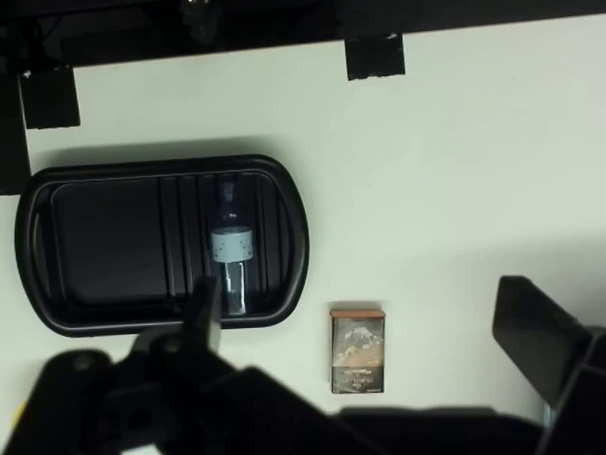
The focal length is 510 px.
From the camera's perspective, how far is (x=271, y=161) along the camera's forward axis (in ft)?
1.443

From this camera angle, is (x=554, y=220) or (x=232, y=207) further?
(x=554, y=220)

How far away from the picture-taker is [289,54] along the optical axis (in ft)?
1.449

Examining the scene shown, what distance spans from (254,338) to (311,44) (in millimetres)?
273

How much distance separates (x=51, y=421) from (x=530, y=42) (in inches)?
18.70

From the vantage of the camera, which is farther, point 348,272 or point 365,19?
point 365,19

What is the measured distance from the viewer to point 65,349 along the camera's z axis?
1.566 ft

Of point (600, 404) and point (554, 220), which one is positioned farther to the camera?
point (554, 220)

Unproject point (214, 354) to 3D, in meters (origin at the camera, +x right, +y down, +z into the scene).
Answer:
(-0.020, 0.029, 0.114)

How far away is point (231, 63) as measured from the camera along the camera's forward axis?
0.440 m

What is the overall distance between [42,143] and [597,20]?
0.489 metres

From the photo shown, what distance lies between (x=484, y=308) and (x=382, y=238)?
117 millimetres

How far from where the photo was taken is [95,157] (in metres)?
0.447

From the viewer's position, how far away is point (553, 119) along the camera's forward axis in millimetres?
467

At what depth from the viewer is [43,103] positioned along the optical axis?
1.430 feet

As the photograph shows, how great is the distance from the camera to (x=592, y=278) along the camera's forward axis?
496 millimetres

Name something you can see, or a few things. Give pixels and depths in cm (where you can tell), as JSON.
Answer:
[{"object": "black tray", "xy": [111, 240], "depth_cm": 46.1}, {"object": "small box", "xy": [357, 352], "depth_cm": 48.0}, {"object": "clear bottle", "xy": [232, 254]}]

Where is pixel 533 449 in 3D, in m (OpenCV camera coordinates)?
(0.038, 0.037, 0.088)
